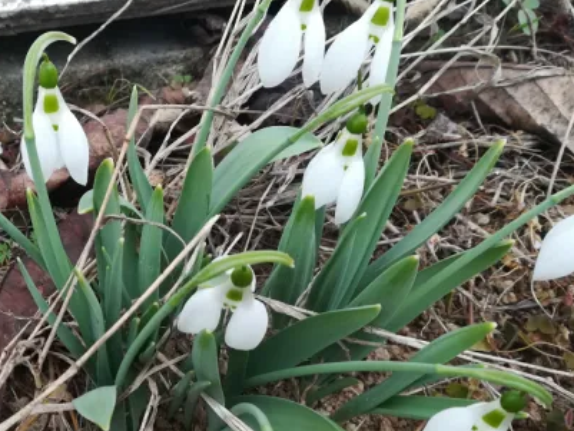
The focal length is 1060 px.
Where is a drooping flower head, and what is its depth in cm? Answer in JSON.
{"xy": [56, 131], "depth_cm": 30.0}
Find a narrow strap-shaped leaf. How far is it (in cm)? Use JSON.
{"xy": [408, 378], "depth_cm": 32.4}
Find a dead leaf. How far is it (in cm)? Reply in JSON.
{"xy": [19, 295], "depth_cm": 37.6}
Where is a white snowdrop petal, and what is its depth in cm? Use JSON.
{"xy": [281, 45], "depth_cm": 31.2}
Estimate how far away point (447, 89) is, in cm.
50.5
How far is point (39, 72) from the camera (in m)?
0.290
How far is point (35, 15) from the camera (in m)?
0.439
